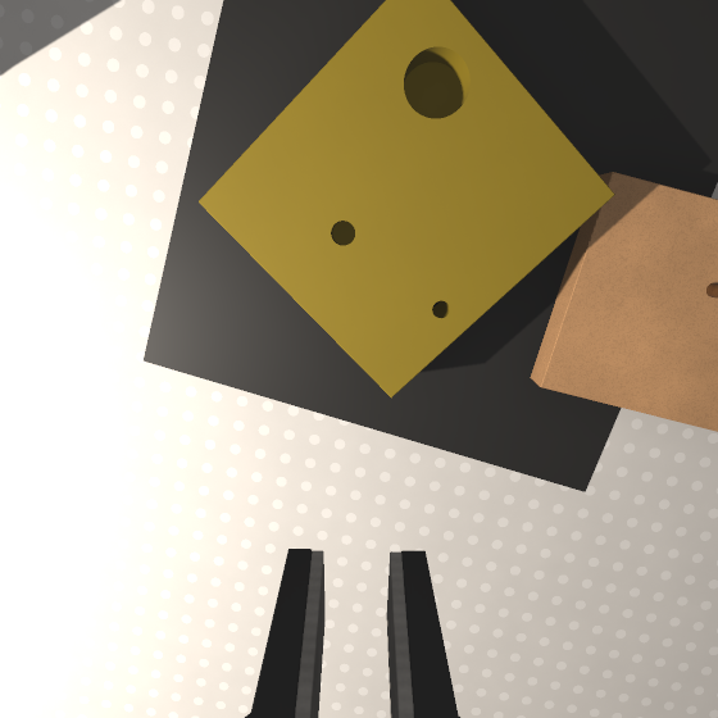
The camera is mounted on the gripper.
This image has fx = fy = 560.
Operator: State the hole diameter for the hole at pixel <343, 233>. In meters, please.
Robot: about 0.015 meters
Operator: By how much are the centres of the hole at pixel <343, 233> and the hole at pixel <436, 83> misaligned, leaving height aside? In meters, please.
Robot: about 0.099 meters
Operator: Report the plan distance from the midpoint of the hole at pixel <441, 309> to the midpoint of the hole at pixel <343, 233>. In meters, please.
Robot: about 0.076 meters
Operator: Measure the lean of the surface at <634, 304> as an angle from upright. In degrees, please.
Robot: about 90°
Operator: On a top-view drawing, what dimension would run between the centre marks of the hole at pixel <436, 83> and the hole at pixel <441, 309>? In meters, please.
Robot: about 0.129 meters
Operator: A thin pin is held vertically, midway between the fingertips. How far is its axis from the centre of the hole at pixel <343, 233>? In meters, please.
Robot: about 0.077 meters
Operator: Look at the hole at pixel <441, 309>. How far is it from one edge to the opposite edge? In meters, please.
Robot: about 0.011 meters
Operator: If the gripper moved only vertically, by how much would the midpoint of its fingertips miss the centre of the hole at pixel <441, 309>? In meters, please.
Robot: about 0.054 meters
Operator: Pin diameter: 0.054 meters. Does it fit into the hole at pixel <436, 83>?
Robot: no
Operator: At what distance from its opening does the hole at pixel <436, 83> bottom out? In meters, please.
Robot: about 0.029 meters
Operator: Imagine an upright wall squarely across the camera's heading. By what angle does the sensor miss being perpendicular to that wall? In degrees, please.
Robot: about 13°
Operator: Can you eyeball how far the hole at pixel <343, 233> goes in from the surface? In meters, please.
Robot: about 0.014 meters
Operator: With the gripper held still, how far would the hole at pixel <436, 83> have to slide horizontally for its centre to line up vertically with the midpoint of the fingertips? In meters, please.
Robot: about 0.164 meters
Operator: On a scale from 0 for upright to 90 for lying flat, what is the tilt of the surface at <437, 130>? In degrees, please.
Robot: about 90°
